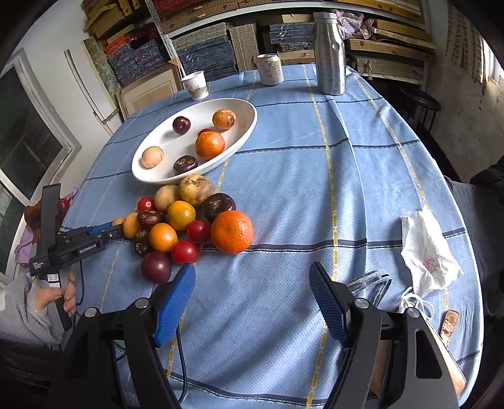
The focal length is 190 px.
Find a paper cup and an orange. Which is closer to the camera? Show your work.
Paper cup: pixel (195, 83), depth ~ 45.1 cm
Orange: pixel (231, 233), depth ~ 18.8 cm
Compare the depths: 18.8 < 45.1
Closer to the camera: orange
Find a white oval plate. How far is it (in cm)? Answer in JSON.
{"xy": [175, 145], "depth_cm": 35.7}
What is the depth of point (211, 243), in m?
0.23
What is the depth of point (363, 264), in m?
0.16
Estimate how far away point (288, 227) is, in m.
0.22
